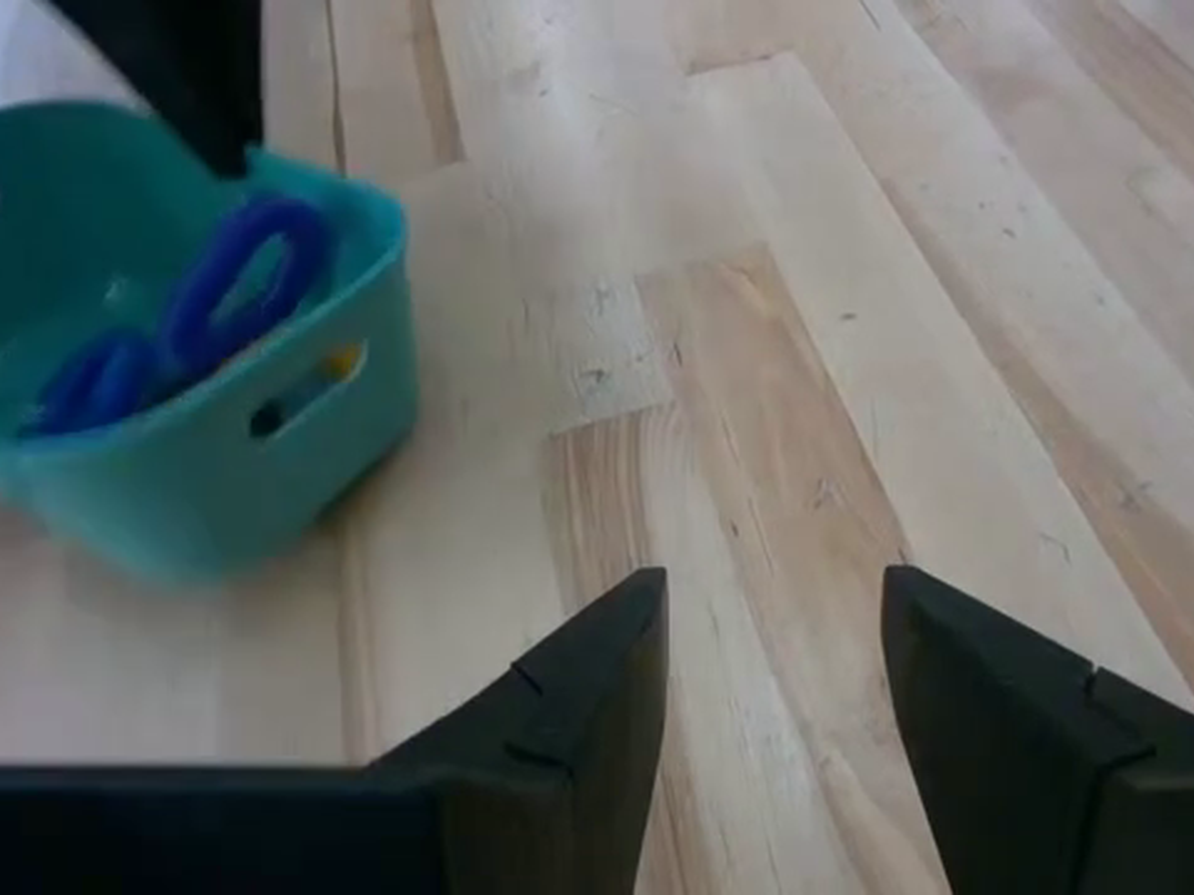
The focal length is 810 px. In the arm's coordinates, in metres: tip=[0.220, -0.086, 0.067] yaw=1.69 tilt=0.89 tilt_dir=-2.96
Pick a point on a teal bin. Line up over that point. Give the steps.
Teal bin: at (200, 436)
Spot straight below the gripper: (782, 729)
Error right in the image ~ -0.112 m
Error up in the image ~ 0.046 m
Image right, in the arm's axes = (cos(yaw), sin(yaw)) = (cos(1.69), sin(1.69)) = (-0.119, 0.993)
Image up, in the arm's axes = (-sin(yaw), cos(yaw)) = (-0.993, -0.119)
Move = error right * image right + error up * image up = -0.112 * (-0.119, 0.993) + 0.046 * (-0.993, -0.119) = (-0.032, -0.117) m
Target = tip + move = (0.220, -0.086) + (-0.032, -0.117) = (0.188, -0.203) m
Distance to move = sqrt((-0.032)**2 + (-0.117)**2) = 0.121 m
Already lined up (within 0.02 m)? 0.121 >= 0.02, so no
